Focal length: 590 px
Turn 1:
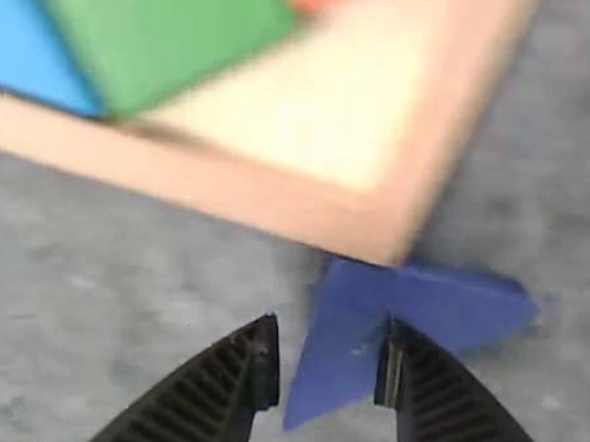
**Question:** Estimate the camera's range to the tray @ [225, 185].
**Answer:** 10.3 cm

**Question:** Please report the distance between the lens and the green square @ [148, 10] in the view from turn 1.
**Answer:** 8.9 cm

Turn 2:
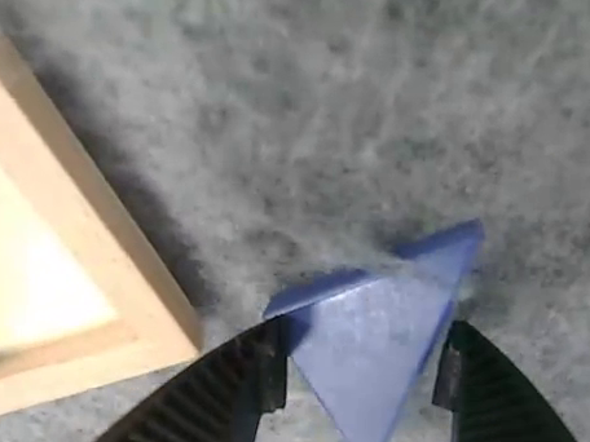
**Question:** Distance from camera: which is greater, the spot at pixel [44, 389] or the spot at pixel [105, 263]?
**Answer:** the spot at pixel [44, 389]

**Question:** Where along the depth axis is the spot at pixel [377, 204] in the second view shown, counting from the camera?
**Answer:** 10.6 cm

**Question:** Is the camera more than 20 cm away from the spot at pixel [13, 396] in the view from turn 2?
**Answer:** nope

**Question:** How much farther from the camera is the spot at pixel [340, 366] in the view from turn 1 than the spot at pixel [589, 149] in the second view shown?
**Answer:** 2.5 cm

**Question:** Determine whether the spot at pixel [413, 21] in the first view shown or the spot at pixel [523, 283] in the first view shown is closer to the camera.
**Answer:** the spot at pixel [413, 21] in the first view shown

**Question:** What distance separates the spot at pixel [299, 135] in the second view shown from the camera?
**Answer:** 9.8 cm

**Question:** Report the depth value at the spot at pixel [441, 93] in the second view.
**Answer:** 9.3 cm

